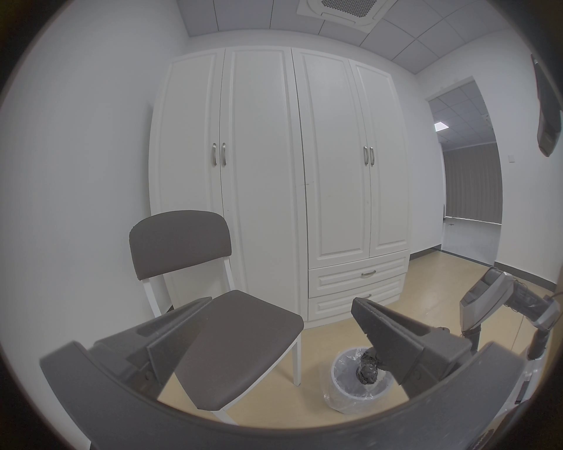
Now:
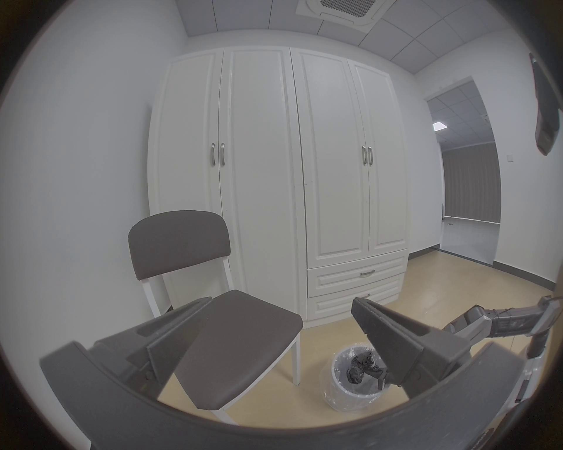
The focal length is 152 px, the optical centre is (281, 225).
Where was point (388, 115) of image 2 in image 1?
[390, 115]
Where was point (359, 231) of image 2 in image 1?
[360, 231]
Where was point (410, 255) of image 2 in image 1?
[411, 255]
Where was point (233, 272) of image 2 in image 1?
[234, 273]
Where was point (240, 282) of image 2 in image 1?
[240, 283]
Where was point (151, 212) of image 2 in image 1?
[152, 212]
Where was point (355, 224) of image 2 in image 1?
[356, 224]
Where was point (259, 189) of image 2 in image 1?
[260, 189]
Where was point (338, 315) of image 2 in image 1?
[339, 316]
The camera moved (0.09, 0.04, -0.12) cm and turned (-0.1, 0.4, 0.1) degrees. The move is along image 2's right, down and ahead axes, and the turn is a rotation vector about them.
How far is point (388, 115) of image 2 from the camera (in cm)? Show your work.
Same point in image 1: (390, 115)
Lens distortion: too large to triangulate
Depth ≈ 73.7 cm
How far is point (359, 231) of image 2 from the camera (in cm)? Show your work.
Same point in image 1: (360, 231)
Lens distortion: small
Corrected for the turn = (360, 231) rotated by (0.1, -0.4, -0.1) degrees = (359, 231)
Shift in x = 359 - 359 = 0 px, too small to triangulate
Depth ≈ 81.3 cm
